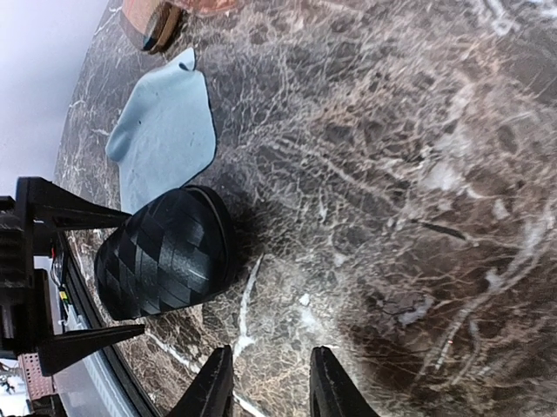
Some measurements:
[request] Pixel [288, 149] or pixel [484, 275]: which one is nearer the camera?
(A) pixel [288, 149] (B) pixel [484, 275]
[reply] B
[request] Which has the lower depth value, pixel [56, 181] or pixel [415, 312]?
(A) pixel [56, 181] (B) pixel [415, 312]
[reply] B
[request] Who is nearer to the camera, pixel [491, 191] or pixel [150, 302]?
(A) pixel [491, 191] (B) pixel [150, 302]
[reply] A
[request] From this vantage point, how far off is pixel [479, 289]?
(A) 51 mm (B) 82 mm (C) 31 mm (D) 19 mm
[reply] B
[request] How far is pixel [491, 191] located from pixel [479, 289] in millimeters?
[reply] 34 mm.
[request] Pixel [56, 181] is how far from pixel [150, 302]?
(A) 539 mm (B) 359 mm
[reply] A
